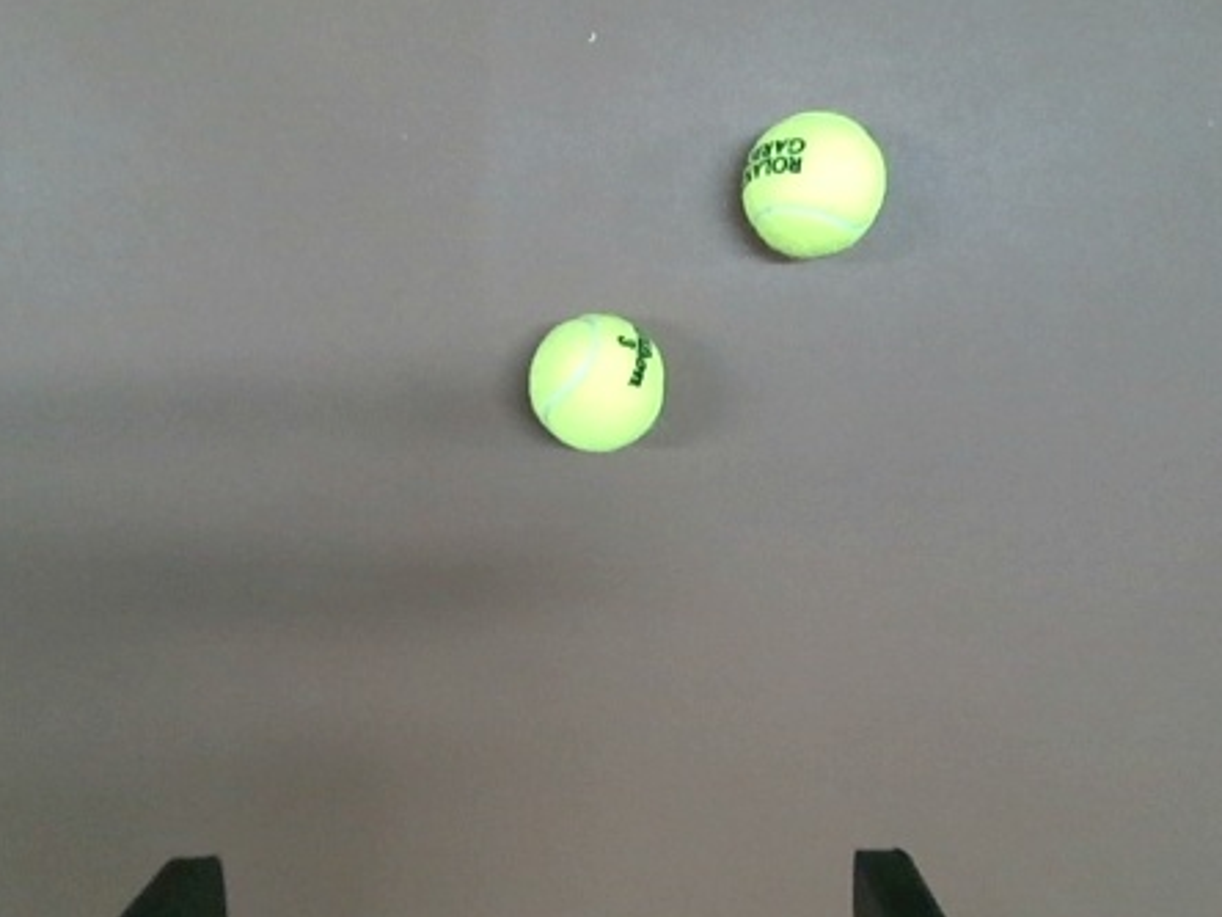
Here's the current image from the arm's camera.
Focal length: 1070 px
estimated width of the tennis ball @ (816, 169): 65 mm.
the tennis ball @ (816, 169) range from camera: 483 mm.
